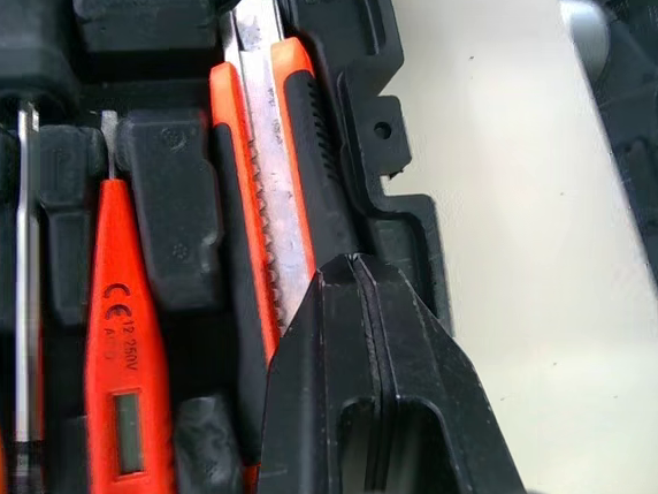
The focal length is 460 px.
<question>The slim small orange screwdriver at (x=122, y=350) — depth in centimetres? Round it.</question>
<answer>10 cm</answer>
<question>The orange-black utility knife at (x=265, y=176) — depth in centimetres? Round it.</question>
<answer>12 cm</answer>
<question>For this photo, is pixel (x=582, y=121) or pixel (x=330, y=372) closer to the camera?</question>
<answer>Pixel (x=330, y=372)</answer>
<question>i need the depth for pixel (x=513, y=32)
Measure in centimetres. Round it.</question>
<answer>17 cm</answer>
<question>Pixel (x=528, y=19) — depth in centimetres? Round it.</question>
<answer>17 cm</answer>
